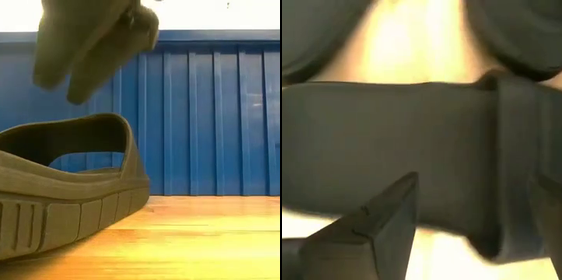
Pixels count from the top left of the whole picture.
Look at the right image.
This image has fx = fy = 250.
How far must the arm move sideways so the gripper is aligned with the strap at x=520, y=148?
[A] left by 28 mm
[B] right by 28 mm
B
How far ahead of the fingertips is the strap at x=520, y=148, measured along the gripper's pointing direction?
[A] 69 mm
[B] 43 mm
B
